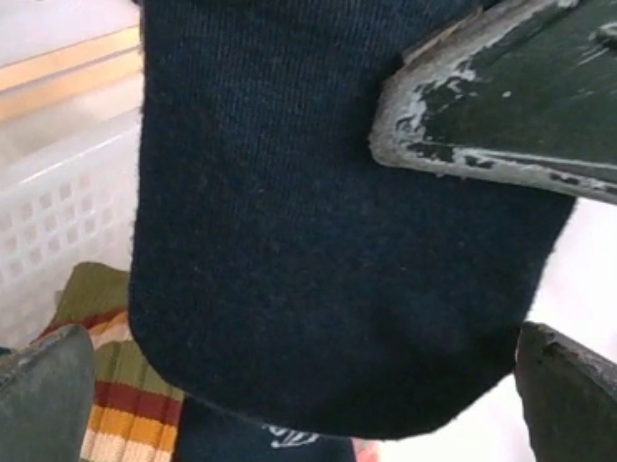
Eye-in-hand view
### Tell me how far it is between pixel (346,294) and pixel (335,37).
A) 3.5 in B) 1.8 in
B

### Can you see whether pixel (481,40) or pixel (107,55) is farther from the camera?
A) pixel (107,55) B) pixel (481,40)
A

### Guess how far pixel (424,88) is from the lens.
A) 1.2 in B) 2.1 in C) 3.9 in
C

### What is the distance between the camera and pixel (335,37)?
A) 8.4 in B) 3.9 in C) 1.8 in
B

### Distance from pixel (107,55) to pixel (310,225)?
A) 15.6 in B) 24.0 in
A

